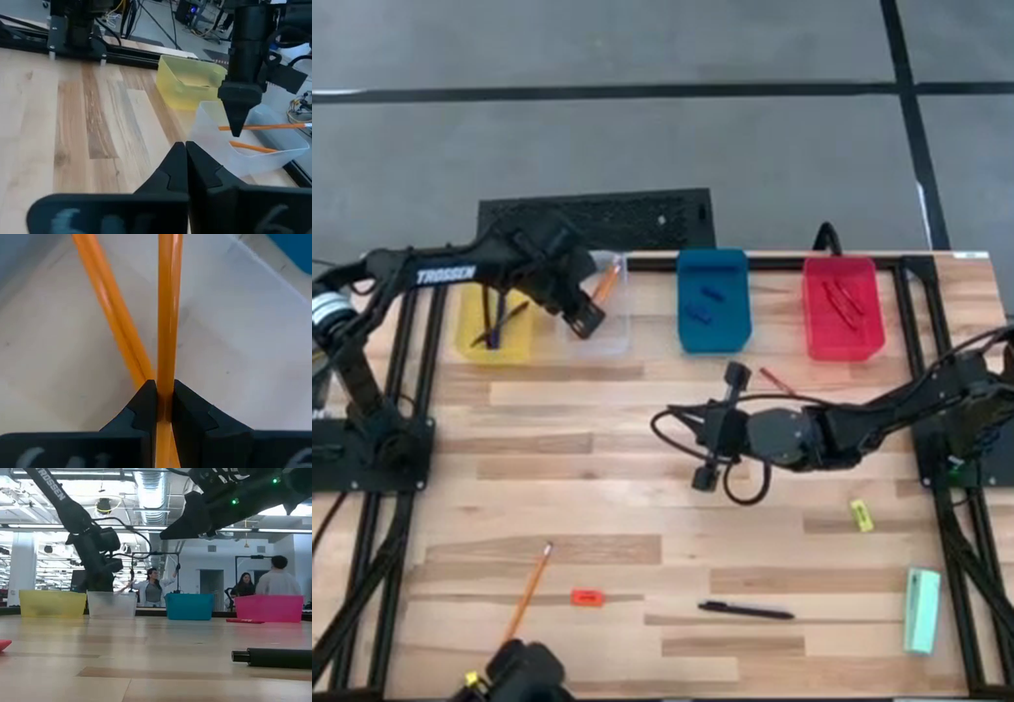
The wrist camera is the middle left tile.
What's the distance to the spot at column 21, row 418 from the camera position? Answer in a sentence.
The camera is separated from the spot at column 21, row 418 by 4.7 inches.
How far apart, point to point, are the spot at column 251, row 279 and the pencil at pixel column 166, row 311? Answer in a sentence.
The pencil at pixel column 166, row 311 lies at a distance from the spot at column 251, row 279 of about 4.9 inches.
Is the spot at column 199, row 340 at less than 3 inches from the camera? True or false?
False.
depth of the pencil at pixel column 166, row 311
Answer in a sentence.
The pencil at pixel column 166, row 311 is at a depth of 3.2 inches.
What depth does the camera see the spot at column 298, row 404 at? Answer in a sentence.
In this image, the depth of the spot at column 298, row 404 is roughly 6.9 inches.
